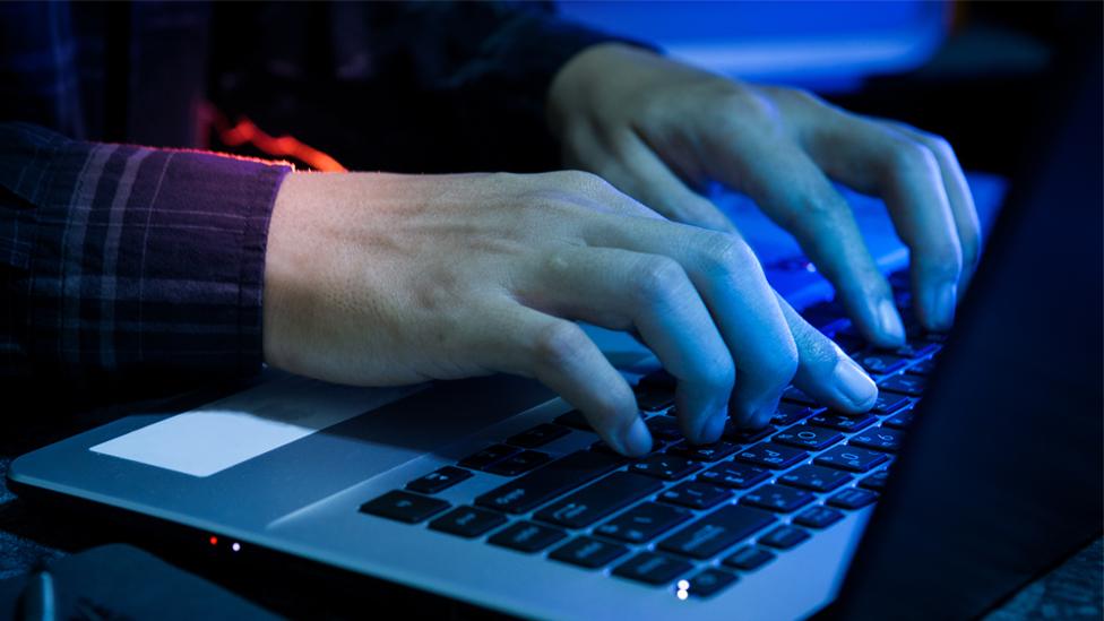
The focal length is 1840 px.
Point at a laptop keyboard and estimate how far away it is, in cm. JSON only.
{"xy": [686, 482], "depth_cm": 56.6}
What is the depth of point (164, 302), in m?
0.681
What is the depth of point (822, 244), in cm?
73.6
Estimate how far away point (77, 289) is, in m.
0.681
